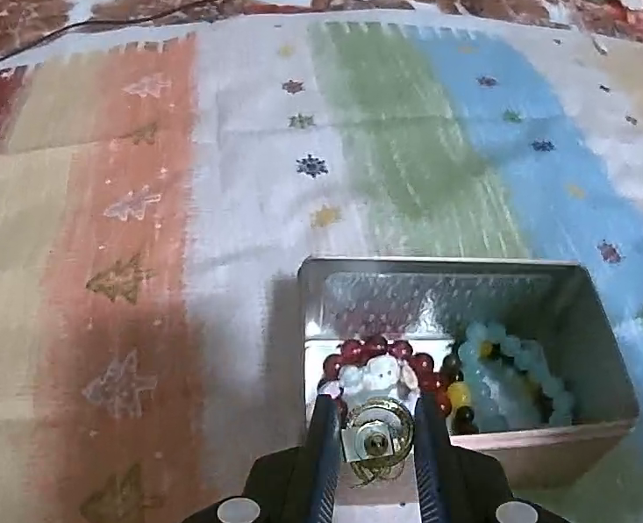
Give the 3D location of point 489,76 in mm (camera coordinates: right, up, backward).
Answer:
(164, 187, -499)

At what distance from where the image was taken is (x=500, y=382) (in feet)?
0.907

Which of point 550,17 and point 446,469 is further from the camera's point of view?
point 550,17

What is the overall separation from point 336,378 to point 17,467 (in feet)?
0.579

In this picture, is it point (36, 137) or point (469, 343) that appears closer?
point (469, 343)

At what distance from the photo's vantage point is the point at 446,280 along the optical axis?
25.7 cm

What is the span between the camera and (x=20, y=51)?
51.4cm

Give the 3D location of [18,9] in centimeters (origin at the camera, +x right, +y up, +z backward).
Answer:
(-40.5, 33.1, -57.3)

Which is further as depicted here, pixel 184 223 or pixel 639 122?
pixel 639 122

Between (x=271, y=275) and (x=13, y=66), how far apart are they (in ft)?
1.379

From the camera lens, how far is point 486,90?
48.1cm

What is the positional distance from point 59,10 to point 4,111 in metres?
0.219

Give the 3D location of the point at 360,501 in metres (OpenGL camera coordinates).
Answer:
(0.016, -0.109, -0.229)

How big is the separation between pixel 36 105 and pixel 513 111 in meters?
0.445

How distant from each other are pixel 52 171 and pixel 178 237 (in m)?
0.139

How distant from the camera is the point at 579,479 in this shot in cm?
23.2

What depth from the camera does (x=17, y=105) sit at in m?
0.445

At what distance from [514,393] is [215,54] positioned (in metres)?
0.413

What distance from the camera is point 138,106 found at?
438mm

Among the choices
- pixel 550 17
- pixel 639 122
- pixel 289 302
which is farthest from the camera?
pixel 550 17

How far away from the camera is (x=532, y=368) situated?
0.903 feet

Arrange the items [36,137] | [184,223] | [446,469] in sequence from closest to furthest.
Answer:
[446,469]
[184,223]
[36,137]

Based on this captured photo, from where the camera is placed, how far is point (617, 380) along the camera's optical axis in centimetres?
20.9
